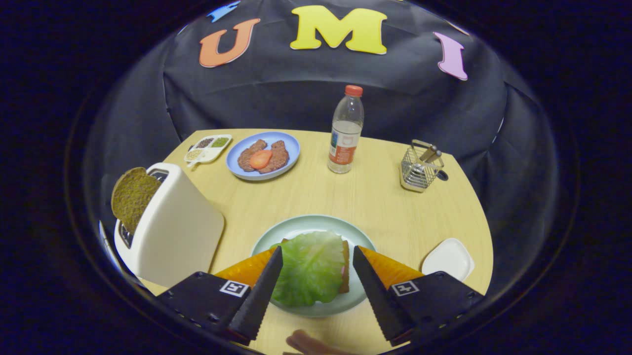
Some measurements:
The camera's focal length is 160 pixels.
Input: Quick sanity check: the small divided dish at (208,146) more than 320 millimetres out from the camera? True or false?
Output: true
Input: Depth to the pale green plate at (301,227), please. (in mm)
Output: around 267 millimetres
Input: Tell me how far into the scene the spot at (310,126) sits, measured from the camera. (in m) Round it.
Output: around 0.65 metres
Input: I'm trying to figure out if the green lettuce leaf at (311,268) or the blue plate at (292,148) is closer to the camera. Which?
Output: the green lettuce leaf
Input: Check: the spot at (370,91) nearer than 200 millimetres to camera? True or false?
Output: false
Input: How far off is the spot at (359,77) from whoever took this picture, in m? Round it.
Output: around 0.46 metres
